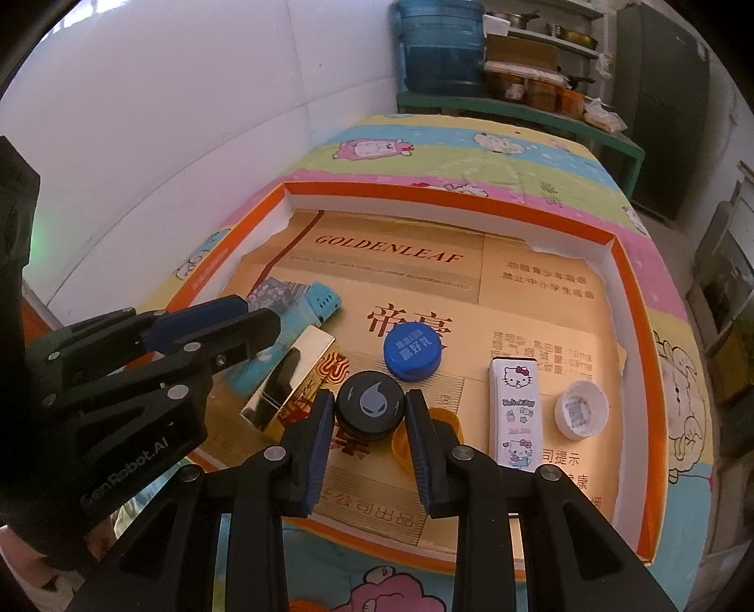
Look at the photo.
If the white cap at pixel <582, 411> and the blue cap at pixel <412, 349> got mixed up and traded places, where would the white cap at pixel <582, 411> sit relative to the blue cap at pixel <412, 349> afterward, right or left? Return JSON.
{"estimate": "left"}
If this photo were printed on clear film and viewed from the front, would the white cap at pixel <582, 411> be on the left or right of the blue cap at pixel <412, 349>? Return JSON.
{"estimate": "right"}
